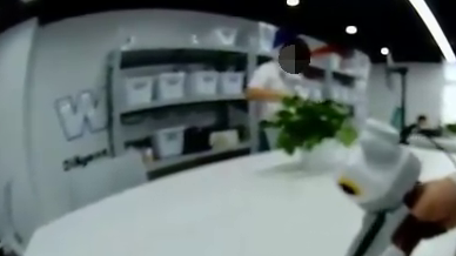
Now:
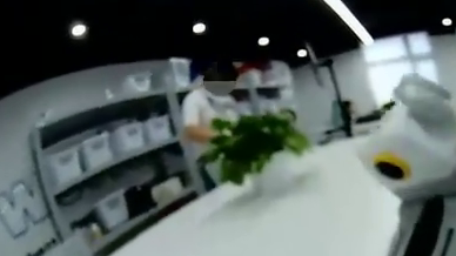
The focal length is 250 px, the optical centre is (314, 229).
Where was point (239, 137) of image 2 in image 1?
[299, 118]
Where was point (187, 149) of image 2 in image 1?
[252, 110]
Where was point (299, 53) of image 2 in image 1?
[382, 50]
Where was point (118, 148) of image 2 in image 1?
[190, 89]
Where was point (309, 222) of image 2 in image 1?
[330, 197]
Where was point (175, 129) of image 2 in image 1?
[246, 88]
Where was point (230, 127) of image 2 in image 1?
[296, 105]
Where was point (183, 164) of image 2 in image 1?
[246, 121]
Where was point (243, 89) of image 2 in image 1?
[320, 69]
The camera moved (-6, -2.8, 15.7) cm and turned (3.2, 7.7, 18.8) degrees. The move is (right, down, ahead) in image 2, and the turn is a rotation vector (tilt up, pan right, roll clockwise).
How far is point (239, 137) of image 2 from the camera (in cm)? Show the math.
In image 1: (299, 118)
Lens distortion: too large to triangulate
Estimated depth ≈ 70.0 cm
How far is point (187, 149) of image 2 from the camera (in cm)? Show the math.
In image 1: (252, 110)
Lens distortion: too large to triangulate
Estimated depth ≈ 209.0 cm
